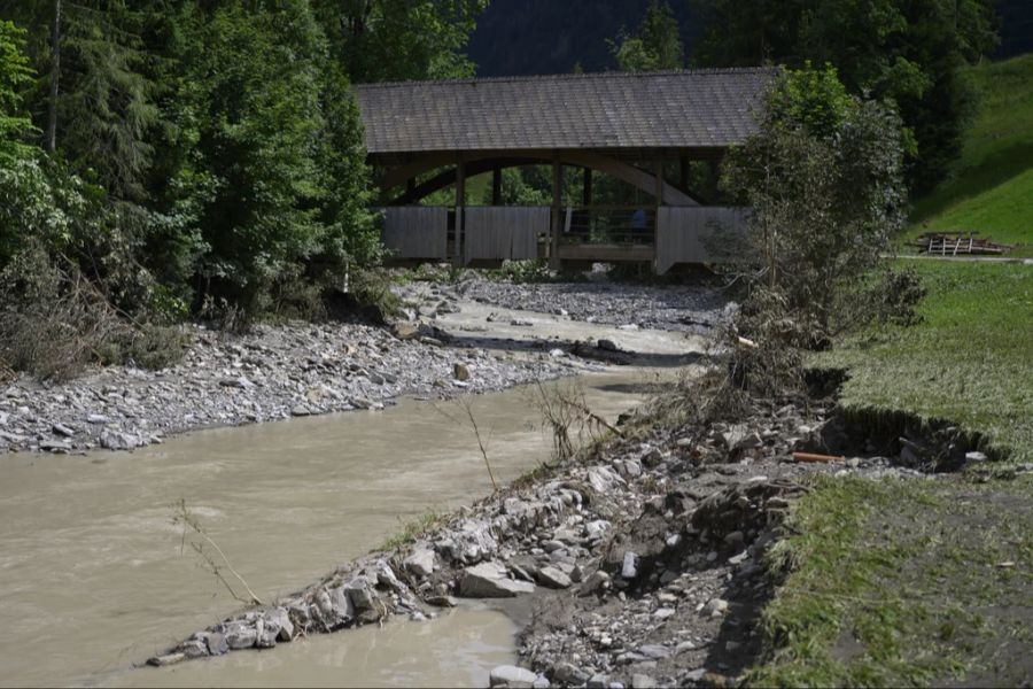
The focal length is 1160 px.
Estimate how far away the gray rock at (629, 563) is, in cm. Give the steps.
Edges: (631, 550), (627, 580)
Real size ≈ 16.3 cm
Apparent size = √((631 - 627)² + (580 - 550)²) = 30 px
Depth = focal length · real size / apparent size = 1160 · 16.3 / 30 = 630.3 cm
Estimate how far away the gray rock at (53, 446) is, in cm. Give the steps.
Edges: (38, 446), (73, 446)
Real size ≈ 35.7 cm
Apparent size = 73 - 38 = 35 px
Depth = focal length · real size / apparent size = 1160 · 35.7 / 35 = 1183.2 cm
